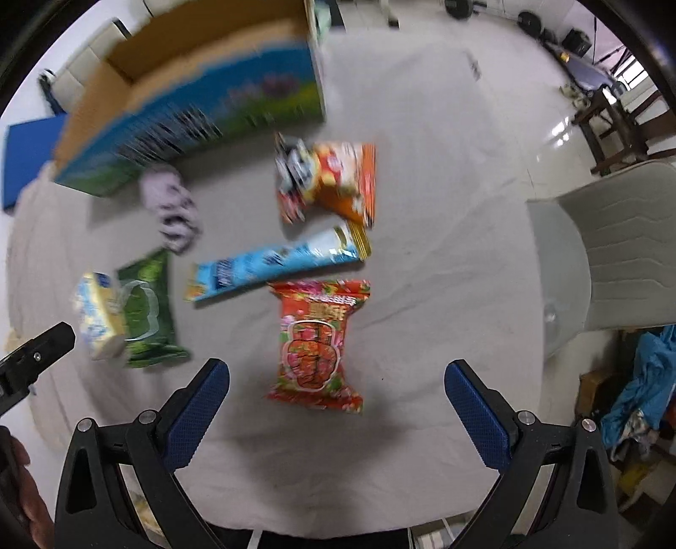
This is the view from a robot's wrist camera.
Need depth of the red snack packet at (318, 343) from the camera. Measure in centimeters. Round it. Roughly 28 centimetres from the viewpoint.
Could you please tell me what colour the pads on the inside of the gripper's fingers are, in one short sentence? The pads on the gripper's fingers are dark blue.
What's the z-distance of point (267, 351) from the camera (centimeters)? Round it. It's about 30 centimetres away.
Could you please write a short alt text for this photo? A gripper reaches over a cloth-covered table with several small packets and an open cardboard box on it.
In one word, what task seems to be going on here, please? Grasping
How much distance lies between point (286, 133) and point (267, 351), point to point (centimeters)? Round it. approx 28 centimetres
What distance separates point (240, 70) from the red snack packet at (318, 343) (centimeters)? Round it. Around 29 centimetres.
